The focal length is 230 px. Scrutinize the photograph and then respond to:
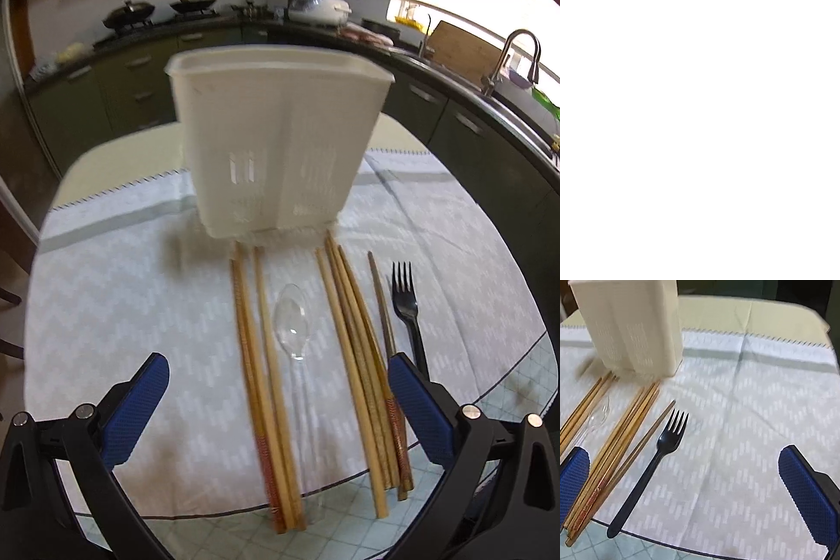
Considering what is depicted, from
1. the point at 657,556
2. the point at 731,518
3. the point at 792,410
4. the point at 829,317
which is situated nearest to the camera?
the point at 657,556

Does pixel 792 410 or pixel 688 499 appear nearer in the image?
pixel 688 499

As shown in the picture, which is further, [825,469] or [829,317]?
[829,317]

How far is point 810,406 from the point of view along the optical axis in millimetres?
296

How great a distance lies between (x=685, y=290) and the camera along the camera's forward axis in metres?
1.634

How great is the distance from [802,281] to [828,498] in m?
1.338

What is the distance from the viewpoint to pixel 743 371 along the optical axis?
0.339 m

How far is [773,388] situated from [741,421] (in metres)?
0.076

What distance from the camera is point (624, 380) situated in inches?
13.37

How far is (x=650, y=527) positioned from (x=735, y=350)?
0.289m

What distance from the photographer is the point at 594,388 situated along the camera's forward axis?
332 millimetres

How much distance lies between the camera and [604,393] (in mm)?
326

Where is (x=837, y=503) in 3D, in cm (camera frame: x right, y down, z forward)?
(5.0, 3.2, 7.1)

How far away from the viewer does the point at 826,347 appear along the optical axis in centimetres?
36.6

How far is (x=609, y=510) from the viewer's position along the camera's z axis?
228mm

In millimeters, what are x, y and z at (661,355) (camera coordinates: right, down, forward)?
(-52, -87, 304)

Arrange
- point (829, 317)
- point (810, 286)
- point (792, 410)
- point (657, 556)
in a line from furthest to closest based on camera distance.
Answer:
1. point (810, 286)
2. point (829, 317)
3. point (792, 410)
4. point (657, 556)

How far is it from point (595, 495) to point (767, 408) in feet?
0.773

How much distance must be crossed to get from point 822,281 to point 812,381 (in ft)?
2.901

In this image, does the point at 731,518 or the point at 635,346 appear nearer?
the point at 731,518

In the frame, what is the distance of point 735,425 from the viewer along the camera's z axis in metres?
0.286

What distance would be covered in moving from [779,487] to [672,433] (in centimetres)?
13.9

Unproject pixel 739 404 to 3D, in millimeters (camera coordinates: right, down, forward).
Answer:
(52, -20, 304)
